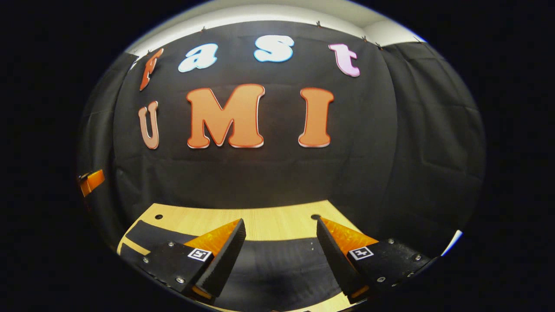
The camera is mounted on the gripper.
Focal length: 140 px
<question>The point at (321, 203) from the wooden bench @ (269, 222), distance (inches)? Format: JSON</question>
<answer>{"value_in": 14.5}</answer>
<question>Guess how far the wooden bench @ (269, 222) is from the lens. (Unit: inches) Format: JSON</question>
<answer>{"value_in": 23.6}</answer>
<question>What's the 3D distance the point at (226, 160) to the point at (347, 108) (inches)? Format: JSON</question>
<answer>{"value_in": 26.4}</answer>
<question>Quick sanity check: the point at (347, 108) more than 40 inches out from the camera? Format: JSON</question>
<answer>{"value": false}</answer>
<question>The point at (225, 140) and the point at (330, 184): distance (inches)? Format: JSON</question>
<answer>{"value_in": 23.9}</answer>
